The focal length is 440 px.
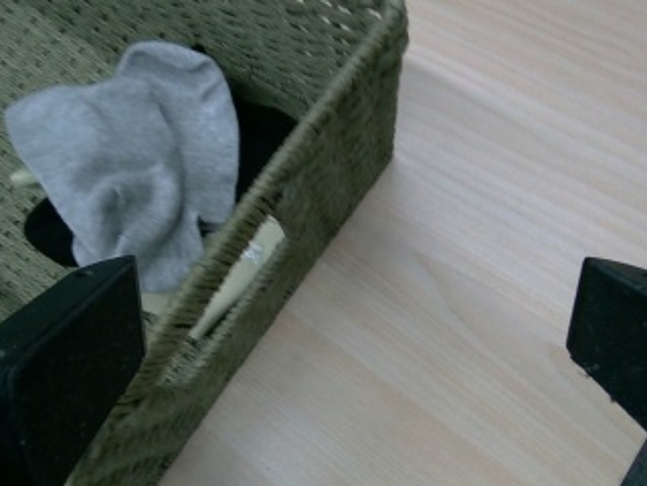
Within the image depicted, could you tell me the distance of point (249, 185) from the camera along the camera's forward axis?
0.855 ft

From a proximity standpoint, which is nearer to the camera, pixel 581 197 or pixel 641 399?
pixel 641 399

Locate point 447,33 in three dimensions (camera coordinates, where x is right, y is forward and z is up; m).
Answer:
(0.081, 0.286, 0.136)

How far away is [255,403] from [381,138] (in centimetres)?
16.2

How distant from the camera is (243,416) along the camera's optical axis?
0.25 m

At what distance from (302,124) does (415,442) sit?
17.8cm

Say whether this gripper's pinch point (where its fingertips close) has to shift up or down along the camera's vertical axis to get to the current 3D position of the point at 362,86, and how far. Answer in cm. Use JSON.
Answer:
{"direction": "up", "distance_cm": 6.7}

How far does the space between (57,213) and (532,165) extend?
10.47 inches

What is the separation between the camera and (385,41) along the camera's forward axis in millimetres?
158

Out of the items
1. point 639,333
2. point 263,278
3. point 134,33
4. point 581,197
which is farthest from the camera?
point 134,33

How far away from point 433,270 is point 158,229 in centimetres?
15.3

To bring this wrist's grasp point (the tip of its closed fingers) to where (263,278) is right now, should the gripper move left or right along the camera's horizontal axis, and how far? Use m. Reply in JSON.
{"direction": "left", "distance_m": 0.033}

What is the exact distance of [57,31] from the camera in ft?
1.06

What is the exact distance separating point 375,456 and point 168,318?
0.15 m

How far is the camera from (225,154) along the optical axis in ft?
0.83

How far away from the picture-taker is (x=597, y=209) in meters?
0.25

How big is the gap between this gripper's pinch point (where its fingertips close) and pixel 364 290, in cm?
14.5

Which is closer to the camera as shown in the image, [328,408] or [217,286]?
[217,286]

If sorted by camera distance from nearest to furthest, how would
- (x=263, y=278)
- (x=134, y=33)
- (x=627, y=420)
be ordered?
(x=263, y=278), (x=627, y=420), (x=134, y=33)

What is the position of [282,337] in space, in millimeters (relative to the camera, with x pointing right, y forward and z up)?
(-24, 256, -55)

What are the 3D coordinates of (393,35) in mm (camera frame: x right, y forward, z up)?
(26, 161, 76)

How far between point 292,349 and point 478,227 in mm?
128

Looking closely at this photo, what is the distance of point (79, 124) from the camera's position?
0.703 feet

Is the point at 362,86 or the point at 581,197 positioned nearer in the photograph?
the point at 362,86

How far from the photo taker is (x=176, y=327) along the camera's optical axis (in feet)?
0.49

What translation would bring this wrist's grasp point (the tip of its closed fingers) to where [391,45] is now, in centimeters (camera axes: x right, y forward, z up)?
(1.8, 5.2, 8.3)

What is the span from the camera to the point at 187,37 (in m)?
0.30
